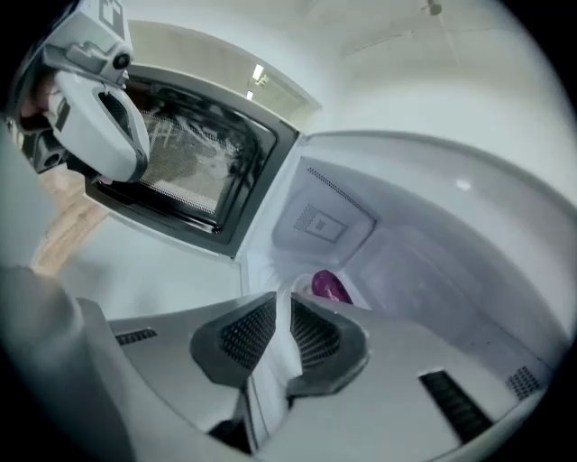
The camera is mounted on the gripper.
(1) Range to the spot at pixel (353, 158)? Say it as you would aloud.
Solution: Three inches.
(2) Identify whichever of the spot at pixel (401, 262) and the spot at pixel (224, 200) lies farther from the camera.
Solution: The spot at pixel (401, 262).
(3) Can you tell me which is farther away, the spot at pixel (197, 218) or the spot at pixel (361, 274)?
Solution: The spot at pixel (361, 274).
